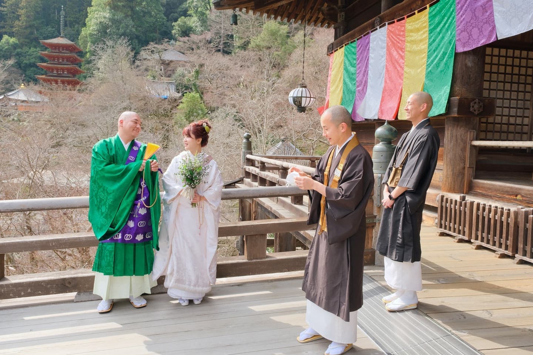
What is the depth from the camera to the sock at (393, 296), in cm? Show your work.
Edge pixels: (382, 301), (403, 291)
Actual span parallel to the image plane ≈ 20.0 cm
Span in the image = √((403 - 382)² + (301 - 291)²) = 23 px
Focal length ≈ 430 px
Depth = focal length · actual span / span in the image = 430 · 20.0 / 23 = 373.9 cm
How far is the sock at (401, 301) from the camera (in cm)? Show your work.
Edge pixels: (385, 304), (418, 302)
Actual span parallel to the image plane ≈ 27.3 cm
Span in the image = √((418 - 385)² + (304 - 302)²) = 33 px
Depth = focal length · actual span / span in the image = 430 · 27.3 / 33 = 355.7 cm
